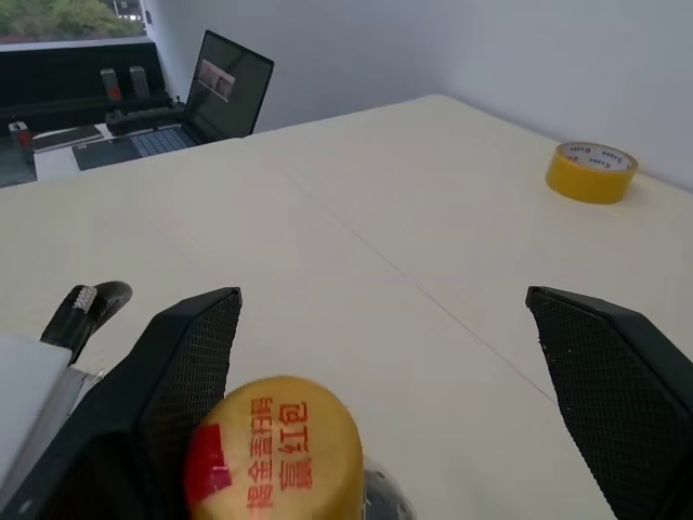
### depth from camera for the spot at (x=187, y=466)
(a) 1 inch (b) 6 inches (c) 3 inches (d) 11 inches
(c)

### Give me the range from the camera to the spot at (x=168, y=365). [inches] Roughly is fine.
3 inches

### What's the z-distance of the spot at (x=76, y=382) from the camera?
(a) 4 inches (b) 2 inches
(a)

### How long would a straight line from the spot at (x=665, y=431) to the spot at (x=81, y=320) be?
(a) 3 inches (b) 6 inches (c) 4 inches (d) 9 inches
(b)

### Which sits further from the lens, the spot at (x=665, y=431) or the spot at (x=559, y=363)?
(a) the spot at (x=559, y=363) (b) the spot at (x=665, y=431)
(a)

